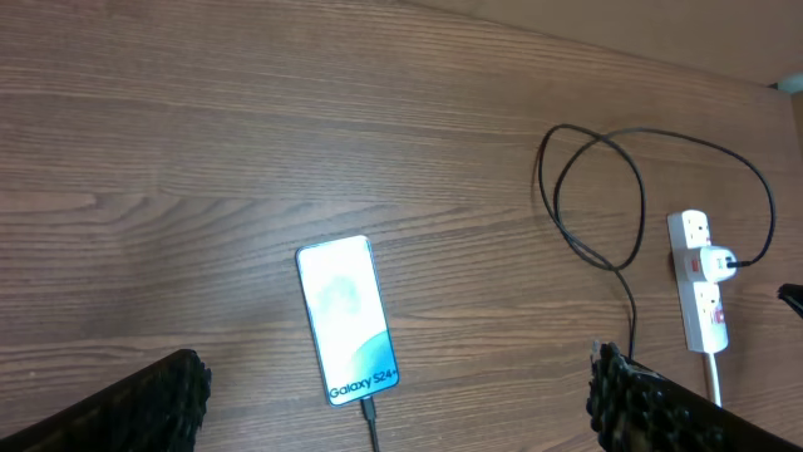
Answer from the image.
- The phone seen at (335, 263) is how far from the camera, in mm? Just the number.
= 412
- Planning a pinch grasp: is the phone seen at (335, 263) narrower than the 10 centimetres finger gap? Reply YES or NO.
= YES
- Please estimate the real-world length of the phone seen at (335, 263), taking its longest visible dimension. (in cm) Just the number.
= 15.7
